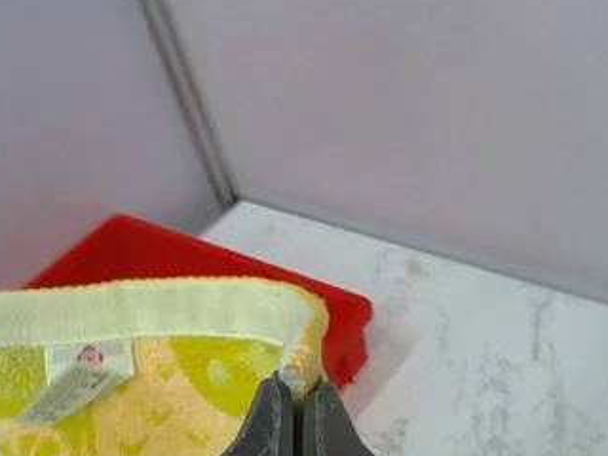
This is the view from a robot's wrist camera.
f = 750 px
Nearer to camera: the spot at <607, 261>, or the spot at <27, 331>?
The spot at <27, 331>.
Determine whether the spot at <483, 291> is located at a distance greater than 1.1 metres from the camera.
No.
need distance the spot at <479, 356> to the spot at <483, 291>
Report lengths in m.
0.097 metres.
Depth check: is the spot at <14, 249> in front of the spot at <67, 301> from the camera's point of view?
No.
